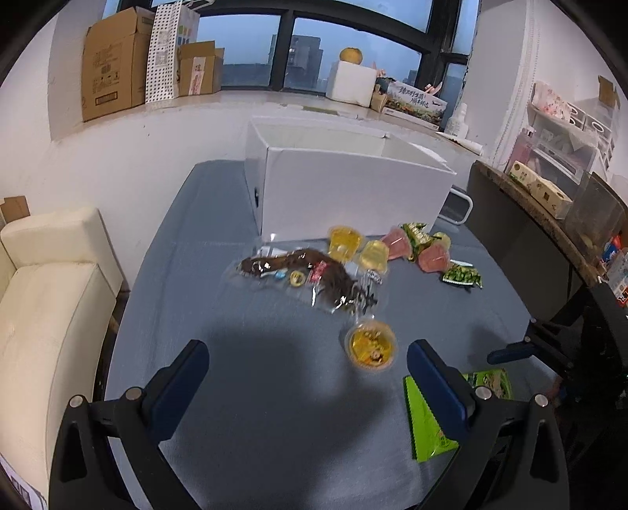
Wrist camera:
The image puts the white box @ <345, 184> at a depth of 26.2 cm.
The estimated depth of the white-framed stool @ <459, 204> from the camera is 40.1 cm.
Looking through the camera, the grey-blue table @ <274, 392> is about 16.8 cm away.
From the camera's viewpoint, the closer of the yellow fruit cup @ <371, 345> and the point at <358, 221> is the yellow fruit cup @ <371, 345>.
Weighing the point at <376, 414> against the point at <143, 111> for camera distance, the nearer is the point at <376, 414>.
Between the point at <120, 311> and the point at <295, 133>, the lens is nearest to the point at <295, 133>.
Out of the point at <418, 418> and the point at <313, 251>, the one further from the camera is the point at <313, 251>.
